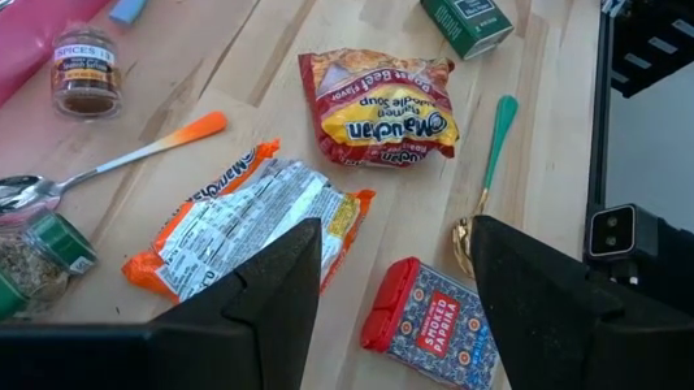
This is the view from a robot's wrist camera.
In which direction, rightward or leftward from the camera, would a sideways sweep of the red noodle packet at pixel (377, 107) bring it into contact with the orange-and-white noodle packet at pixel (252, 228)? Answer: leftward
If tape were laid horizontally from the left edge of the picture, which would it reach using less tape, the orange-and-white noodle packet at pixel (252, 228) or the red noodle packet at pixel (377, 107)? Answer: the orange-and-white noodle packet
